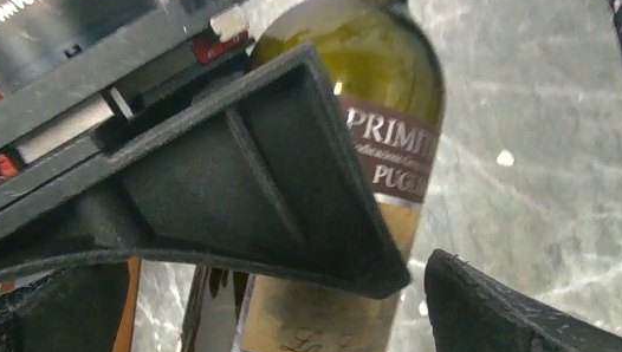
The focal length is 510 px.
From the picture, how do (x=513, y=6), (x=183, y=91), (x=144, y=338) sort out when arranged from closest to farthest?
(x=183, y=91)
(x=513, y=6)
(x=144, y=338)

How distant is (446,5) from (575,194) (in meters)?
0.17

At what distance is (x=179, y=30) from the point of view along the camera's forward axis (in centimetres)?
13.1

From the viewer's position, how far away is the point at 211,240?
13.0cm

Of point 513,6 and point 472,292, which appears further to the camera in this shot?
point 513,6

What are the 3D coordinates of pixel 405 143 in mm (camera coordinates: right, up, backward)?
(29, 10, -160)

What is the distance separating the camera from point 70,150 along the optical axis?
10.9cm

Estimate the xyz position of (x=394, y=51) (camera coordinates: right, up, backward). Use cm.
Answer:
(2.6, 3.9, -16.2)

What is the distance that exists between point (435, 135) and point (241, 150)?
7.8cm

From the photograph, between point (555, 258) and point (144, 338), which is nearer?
point (555, 258)

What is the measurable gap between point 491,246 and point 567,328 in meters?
0.23

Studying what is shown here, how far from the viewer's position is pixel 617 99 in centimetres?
29.9

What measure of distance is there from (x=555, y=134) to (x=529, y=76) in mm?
43

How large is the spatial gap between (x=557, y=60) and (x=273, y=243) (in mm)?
266

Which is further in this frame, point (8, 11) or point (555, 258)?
point (555, 258)

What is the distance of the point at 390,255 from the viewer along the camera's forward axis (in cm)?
14.3

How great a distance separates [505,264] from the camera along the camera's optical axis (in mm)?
302

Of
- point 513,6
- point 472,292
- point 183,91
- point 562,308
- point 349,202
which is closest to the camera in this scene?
point 472,292

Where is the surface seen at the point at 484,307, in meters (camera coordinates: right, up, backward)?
(0.035, -0.026, -0.102)

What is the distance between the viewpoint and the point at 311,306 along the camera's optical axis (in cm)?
15.1

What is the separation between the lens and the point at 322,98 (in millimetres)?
121

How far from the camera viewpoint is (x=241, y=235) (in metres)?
0.13

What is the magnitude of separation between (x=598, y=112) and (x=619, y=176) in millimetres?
40
